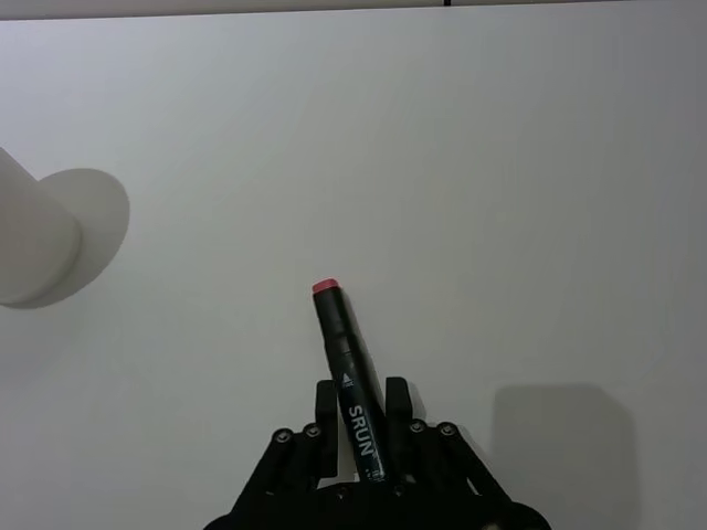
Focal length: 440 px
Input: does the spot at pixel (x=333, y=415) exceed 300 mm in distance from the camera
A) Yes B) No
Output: B
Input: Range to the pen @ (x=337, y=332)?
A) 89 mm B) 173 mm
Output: B
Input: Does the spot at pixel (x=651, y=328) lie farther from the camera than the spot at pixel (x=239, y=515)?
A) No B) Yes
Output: B
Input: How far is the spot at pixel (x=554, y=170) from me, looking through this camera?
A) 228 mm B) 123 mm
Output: A
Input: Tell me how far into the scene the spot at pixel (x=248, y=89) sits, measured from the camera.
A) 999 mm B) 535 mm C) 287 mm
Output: C
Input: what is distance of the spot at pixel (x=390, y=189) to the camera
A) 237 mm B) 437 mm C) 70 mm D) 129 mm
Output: A
